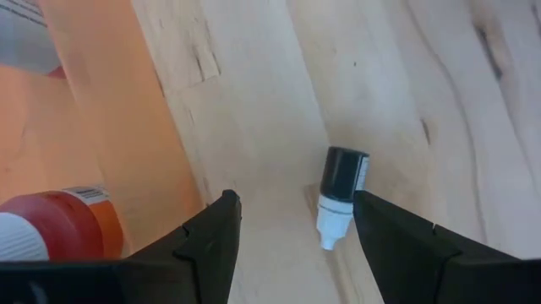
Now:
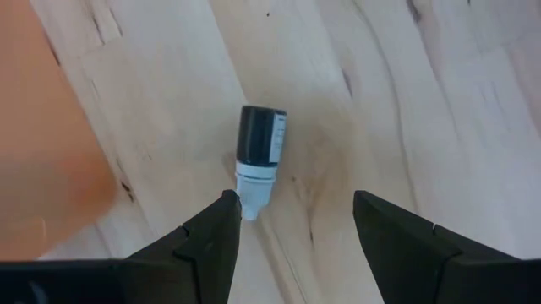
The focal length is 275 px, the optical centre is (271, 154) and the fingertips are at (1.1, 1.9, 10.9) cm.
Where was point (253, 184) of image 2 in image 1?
[334, 217]
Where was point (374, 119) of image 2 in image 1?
[450, 166]
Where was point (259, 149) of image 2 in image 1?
[345, 187]
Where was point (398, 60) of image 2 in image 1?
[477, 114]
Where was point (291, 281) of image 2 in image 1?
out of view
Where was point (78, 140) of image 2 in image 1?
[173, 162]
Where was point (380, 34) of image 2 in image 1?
[461, 89]
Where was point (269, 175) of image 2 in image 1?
[350, 210]
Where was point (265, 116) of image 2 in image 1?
[352, 158]
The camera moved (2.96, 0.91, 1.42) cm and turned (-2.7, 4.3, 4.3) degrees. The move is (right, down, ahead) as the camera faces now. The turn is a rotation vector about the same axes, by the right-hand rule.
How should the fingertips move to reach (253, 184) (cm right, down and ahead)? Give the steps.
Same point in image 1: (334, 217)
Lens distortion: small
Without the rotation = (334, 217) rotated by (2.7, -4.3, -4.3) degrees = (316, 199)
Parallax in x = 316 - 253 = 63 px
Pixels from centre = 316 - 271 = 45 px
Depth = (focal length * move right - pixels from centre * move ahead) / parallax = (275 * 2.96 - 45 * 1.42) / 63 = (814 - 63.9) / 63 = 750.1 / 63 = 11.9 cm
Right of the camera = (x - centre x) * depth / focal length = (253 - 271) * 11.9 / 275 = -0.8 cm
Down from the camera = (y - centre y) * depth / focal length = (184 - 154) * 11.9 / 275 = 1.3 cm
Offset = (right, down, depth) - fingertips = (-0.8, 1.3, 11.9) - (1.1, 1.9, 10.9) = (-1.9, -0.6, 1.0) cm
Would the fingertips close on that exact spot? maybe
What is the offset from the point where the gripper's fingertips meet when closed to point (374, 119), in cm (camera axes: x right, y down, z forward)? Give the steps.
Same point in image 1: (450, 166)
Lens distortion: small
Without the rotation = (450, 166) rotated by (2.7, -4.3, -4.3) degrees = (422, 141)
Parallax in x = 422 - 374 = 48 px
Pixels from centre = 422 - 271 = 151 px
Depth = (focal length * move right - pixels from centre * move ahead) / parallax = (275 * 2.96 - 151 * 1.42) / 48 = (814 - 214.42) / 48 = 599.58 / 48 = 12.5 cm
Right of the camera = (x - centre x) * depth / focal length = (374 - 271) * 12.5 / 275 = 4.7 cm
Down from the camera = (y - centre y) * depth / focal length = (119 - 154) * 12.5 / 275 = -1.6 cm
Offset = (right, down, depth) - fingertips = (4.7, -1.6, 12.5) - (1.1, 1.9, 10.9) = (3.6, -3.5, 1.6) cm
Would the fingertips close on that exact spot? no
